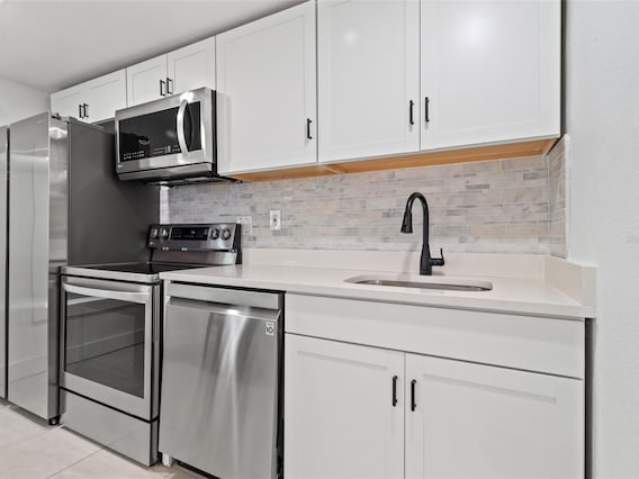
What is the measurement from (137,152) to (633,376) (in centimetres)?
234

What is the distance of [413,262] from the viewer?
5.92ft

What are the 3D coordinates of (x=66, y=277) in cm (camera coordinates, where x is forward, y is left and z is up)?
(197, 142, -21)

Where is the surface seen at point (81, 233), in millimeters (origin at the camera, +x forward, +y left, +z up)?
(2060, 1392, 36)

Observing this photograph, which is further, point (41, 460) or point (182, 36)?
point (182, 36)

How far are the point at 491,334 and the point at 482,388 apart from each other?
0.16 meters

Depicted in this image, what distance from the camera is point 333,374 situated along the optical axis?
1287mm

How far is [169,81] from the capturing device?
2097 mm

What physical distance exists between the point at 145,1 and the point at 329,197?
133cm

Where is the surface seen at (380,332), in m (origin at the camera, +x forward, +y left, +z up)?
(1.21, -0.20, -0.31)

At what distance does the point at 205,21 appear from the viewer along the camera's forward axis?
6.30 feet

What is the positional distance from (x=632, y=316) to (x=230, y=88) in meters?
1.88

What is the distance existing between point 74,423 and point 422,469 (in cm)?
186

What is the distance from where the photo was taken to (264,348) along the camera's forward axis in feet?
4.56

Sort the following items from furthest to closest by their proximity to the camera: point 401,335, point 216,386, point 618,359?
point 216,386 → point 401,335 → point 618,359

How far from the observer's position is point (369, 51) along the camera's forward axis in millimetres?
1562

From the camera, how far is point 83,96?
2465 mm

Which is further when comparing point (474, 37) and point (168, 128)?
point (168, 128)

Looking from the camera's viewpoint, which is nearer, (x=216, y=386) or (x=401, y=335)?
(x=401, y=335)

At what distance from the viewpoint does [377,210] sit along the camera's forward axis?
1.91 metres

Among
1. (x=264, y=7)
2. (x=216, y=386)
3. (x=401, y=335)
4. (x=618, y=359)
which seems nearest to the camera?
(x=618, y=359)

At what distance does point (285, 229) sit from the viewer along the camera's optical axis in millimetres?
2152

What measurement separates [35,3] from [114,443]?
7.31 feet
